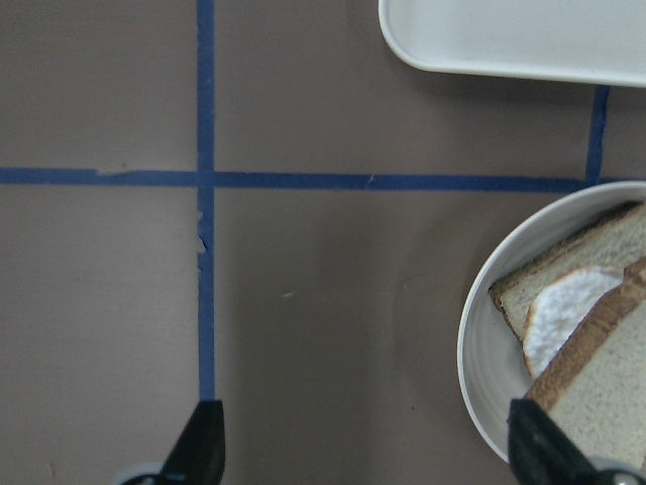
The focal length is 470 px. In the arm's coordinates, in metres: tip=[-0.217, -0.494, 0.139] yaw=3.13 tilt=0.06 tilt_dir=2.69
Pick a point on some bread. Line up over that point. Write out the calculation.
Bread: pixel (590, 389)
Going straight down, the gripper lands at: (335, 304)
Error right in the image: about 0.138 m
Error up in the image: about -0.039 m
Image right, in the arm's axes = (cos(yaw), sin(yaw)) = (cos(3.13), sin(3.13)) = (-1.000, 0.012)
Image up, in the arm's axes = (-sin(yaw), cos(yaw)) = (-0.012, -1.000)
Move = error right * image right + error up * image up = 0.138 * (-1.000, 0.012) + (-0.039) * (-0.012, -1.000) = (-0.138, 0.041) m
New position = tip + move = (-0.217, -0.494) + (-0.138, 0.041) = (-0.355, -0.453) m
Length of the move = sqrt((-0.138)^2 + 0.041^2) = 0.144 m
Lined up to begin with (within 0.02 m)? 0.144 >= 0.02, so no
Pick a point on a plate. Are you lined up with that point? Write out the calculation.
Plate: pixel (492, 373)
Going straight down, the gripper lands at: (335, 304)
Error right in the image: about 0.101 m
Error up in the image: about -0.048 m
Image right, in the arm's axes = (cos(yaw), sin(yaw)) = (cos(3.13), sin(3.13)) = (-1.000, 0.012)
Image up, in the arm's axes = (-sin(yaw), cos(yaw)) = (-0.012, -1.000)
Move = error right * image right + error up * image up = 0.101 * (-1.000, 0.012) + (-0.048) * (-0.012, -1.000) = (-0.100, 0.049) m
New position = tip + move = (-0.217, -0.494) + (-0.100, 0.049) = (-0.317, -0.445) m
Length of the move = sqrt((-0.100)^2 + 0.049^2) = 0.111 m
Lined up (within 0.02 m)? 0.111 >= 0.02, so no
